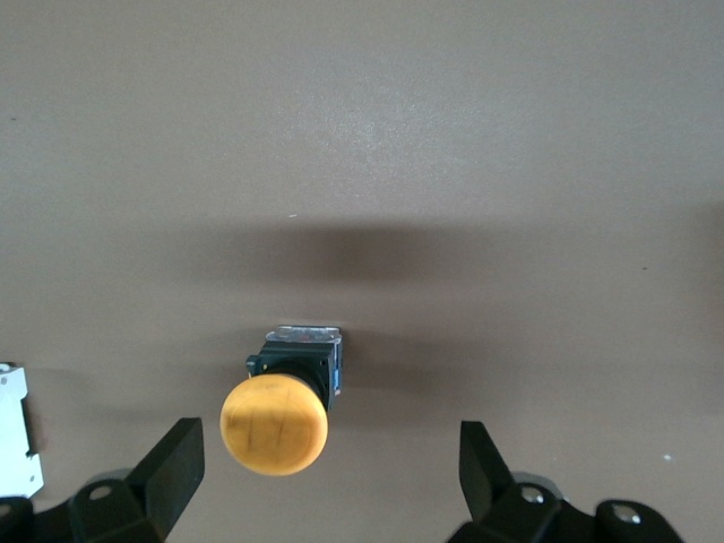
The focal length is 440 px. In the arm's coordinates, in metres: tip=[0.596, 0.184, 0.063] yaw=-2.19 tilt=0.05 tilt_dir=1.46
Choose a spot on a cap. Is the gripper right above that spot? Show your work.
Cap: at (274, 424)
Where the gripper would land: (347, 377)
Gap right in the picture ≈ -0.020 m
Gap up in the picture ≈ 0.010 m (measured in the arm's xy plane; from this camera angle, the point appears below the landing spot)
Picture right, in the arm's axes = (cos(yaw), sin(yaw)) = (cos(-2.19), sin(-2.19)) = (-0.580, -0.814)
Picture up, in the arm's axes = (-sin(yaw), cos(yaw)) = (0.814, -0.580)
Move = gap right * picture right + gap up * picture up = -0.020 * (-0.580, -0.814) + 0.010 * (0.814, -0.580) = (0.020, 0.010) m
Target = tip + move = (0.596, 0.184) + (0.020, 0.010) = (0.616, 0.194) m
Distance to move = sqrt(0.020^2 + 0.010^2) = 0.022 m
Lined up (within 0.02 m)? 0.022 >= 0.02, so no
